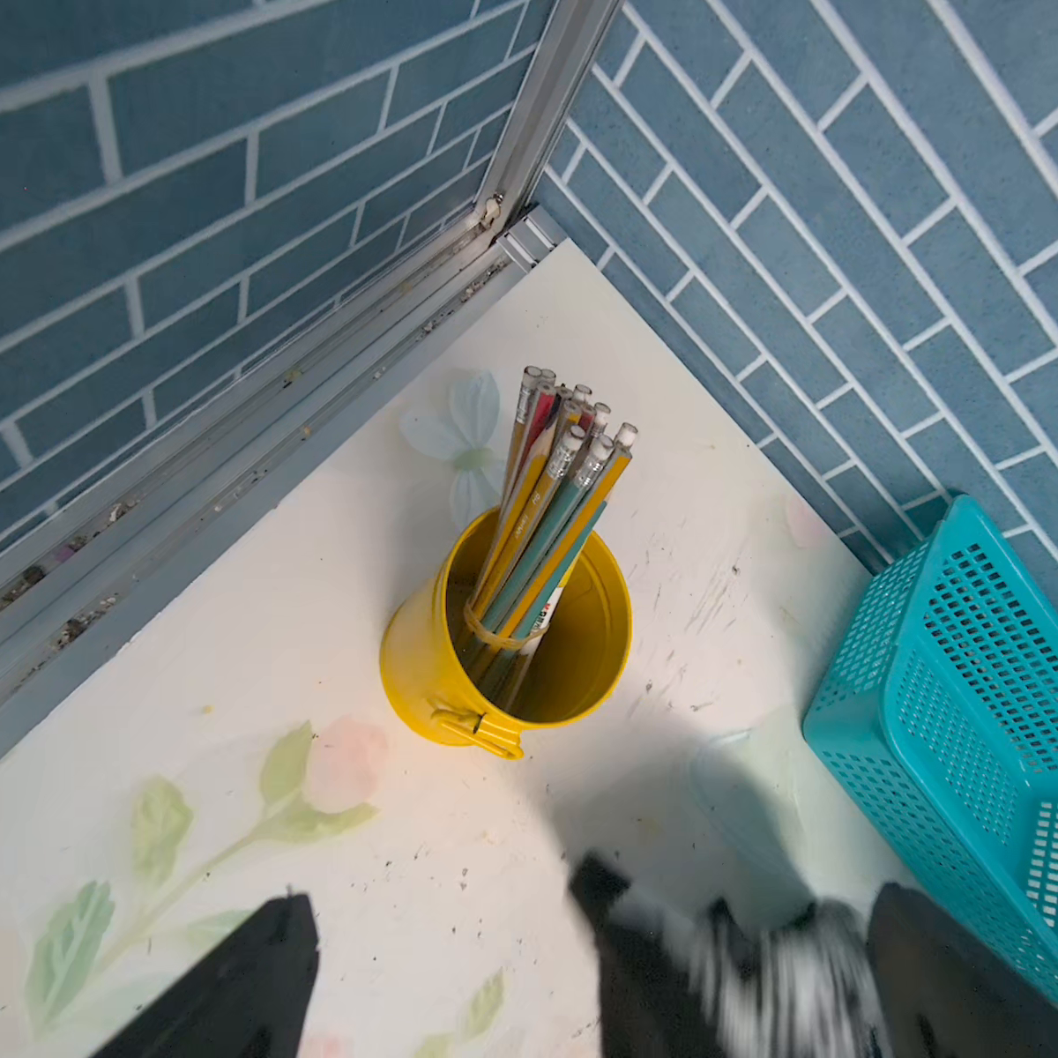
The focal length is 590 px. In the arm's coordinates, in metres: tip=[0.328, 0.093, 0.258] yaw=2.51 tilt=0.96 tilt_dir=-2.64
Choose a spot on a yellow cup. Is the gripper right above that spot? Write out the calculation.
Yellow cup: pixel (577, 666)
Where the gripper would land: (329, 837)
Error right in the picture: about 0.093 m
Error up in the picture: about 0.074 m
Picture right, in the arm's axes = (cos(yaw), sin(yaw)) = (cos(2.51), sin(2.51)) = (-0.807, 0.590)
Picture up, in the arm's axes = (-sin(yaw), cos(yaw)) = (-0.590, -0.807)
Move = error right * picture right + error up * picture up = 0.093 * (-0.807, 0.590) + 0.074 * (-0.590, -0.807) = (-0.119, -0.005) m
New position = tip + move = (0.328, 0.093) + (-0.119, -0.005) = (0.209, 0.088) m
Length of the move = sqrt((-0.119)^2 + (-0.005)^2) = 0.119 m
Lined up (within 0.02 m)? 0.119 >= 0.02, so no
